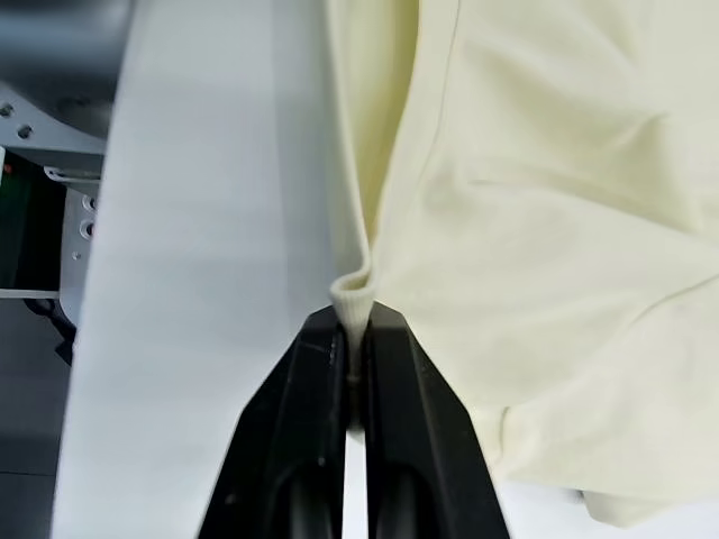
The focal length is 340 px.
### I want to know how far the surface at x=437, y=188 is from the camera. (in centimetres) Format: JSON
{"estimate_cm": 12.4}

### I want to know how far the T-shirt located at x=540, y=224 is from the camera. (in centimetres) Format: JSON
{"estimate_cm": 13.6}

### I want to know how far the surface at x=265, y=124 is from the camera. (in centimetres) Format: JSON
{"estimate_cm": 13.9}

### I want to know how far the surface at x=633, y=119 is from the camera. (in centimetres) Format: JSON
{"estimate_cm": 16.4}

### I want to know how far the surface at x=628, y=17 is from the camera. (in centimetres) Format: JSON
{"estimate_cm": 16.3}

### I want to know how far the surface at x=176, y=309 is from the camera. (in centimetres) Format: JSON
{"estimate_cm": 13.3}

